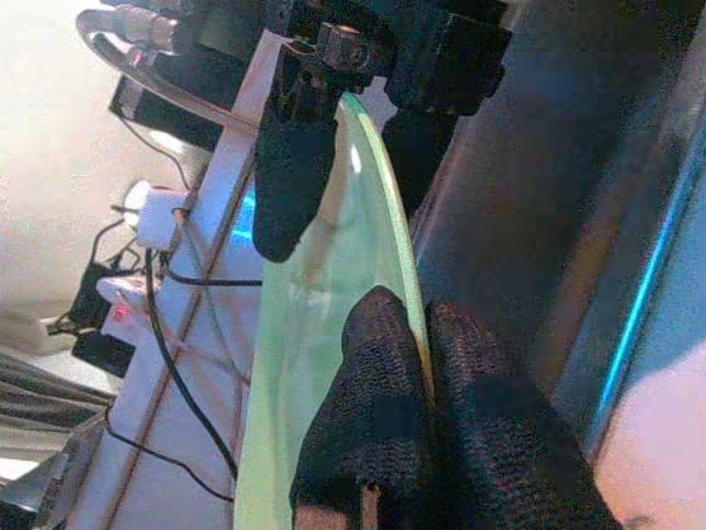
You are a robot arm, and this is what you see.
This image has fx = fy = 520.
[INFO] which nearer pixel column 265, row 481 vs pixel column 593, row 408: pixel column 593, row 408
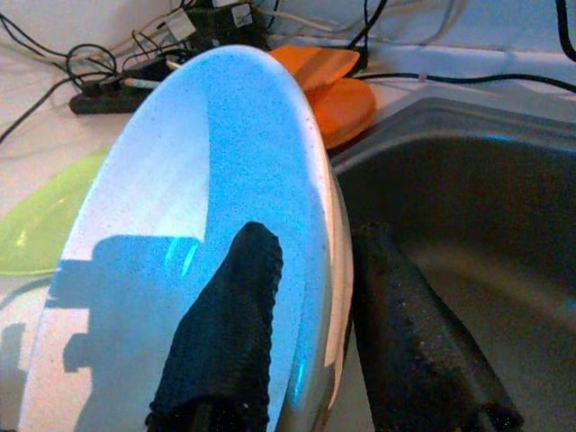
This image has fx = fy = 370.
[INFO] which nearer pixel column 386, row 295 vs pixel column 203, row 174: pixel column 386, row 295
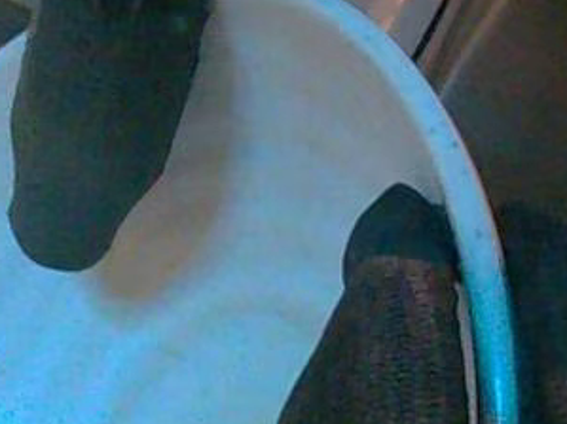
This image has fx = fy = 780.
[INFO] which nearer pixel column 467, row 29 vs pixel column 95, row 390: pixel column 95, row 390
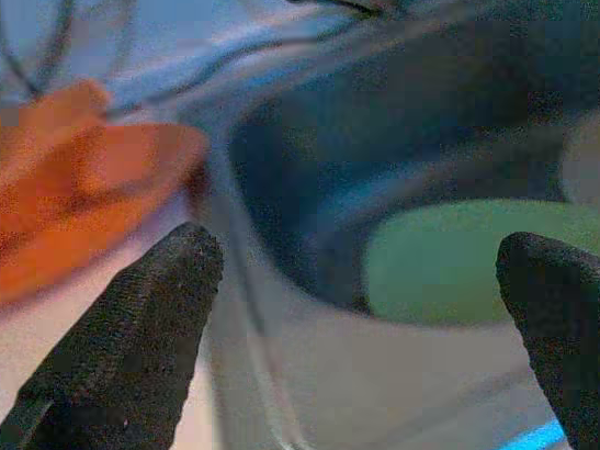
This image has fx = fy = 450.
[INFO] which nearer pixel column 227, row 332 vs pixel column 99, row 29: pixel column 227, row 332
